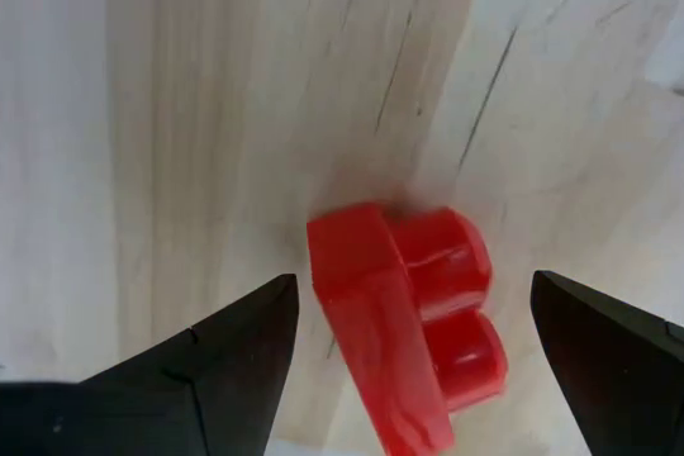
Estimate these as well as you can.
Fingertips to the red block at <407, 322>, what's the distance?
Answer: 2.4 centimeters
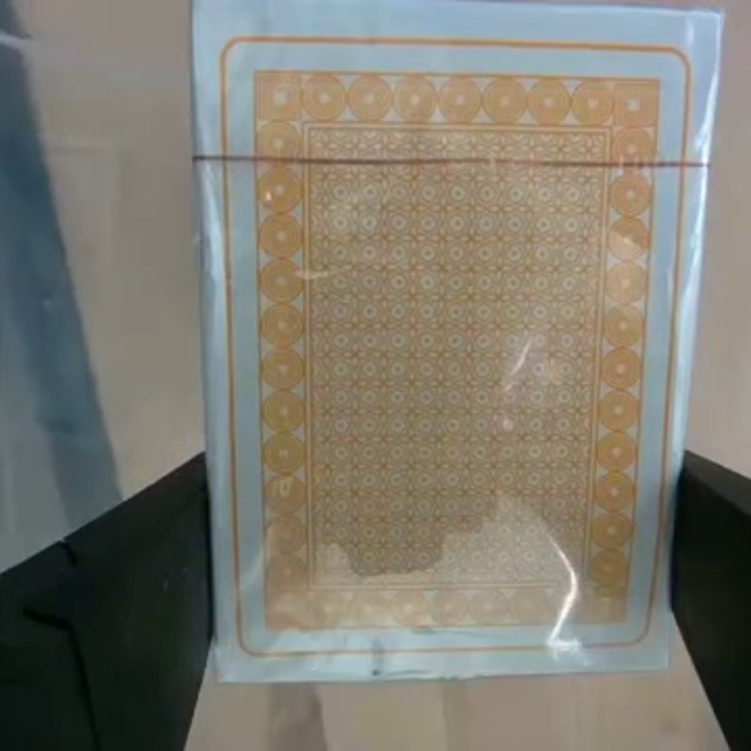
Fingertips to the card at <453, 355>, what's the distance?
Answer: 2.9 centimeters
